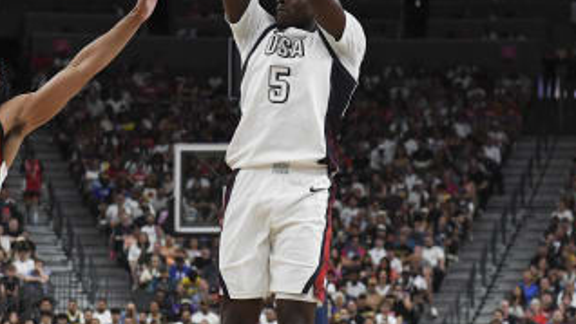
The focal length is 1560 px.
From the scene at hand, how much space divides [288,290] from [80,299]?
1908cm

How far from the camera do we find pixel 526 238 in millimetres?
29021

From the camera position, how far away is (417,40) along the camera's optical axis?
35979 mm

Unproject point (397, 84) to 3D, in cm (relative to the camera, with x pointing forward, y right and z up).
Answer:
(3414, 240, 170)

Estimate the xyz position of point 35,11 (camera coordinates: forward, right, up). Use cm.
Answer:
(3616, -588, 350)

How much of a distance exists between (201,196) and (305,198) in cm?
916

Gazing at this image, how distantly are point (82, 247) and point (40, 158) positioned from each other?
14.5 ft

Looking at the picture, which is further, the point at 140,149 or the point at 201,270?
the point at 140,149

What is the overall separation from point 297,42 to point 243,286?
123 centimetres

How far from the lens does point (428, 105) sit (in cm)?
3330

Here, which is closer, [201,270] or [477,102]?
[201,270]

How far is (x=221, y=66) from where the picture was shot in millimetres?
35766

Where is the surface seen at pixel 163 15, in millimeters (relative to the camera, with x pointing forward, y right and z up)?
(37191, -2966, 3506)

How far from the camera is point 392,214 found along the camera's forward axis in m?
28.4

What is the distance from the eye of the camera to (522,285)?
991 inches

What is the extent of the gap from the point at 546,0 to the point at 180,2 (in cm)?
867

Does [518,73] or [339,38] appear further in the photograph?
[518,73]

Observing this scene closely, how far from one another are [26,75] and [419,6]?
967cm

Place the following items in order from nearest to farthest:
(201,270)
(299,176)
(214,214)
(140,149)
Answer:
1. (299,176)
2. (214,214)
3. (201,270)
4. (140,149)

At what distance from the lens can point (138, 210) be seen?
28.4m

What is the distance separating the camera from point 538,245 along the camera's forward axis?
93.1 feet

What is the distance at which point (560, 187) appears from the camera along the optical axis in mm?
31182

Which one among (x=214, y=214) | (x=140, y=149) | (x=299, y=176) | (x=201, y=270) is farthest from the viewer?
(x=140, y=149)
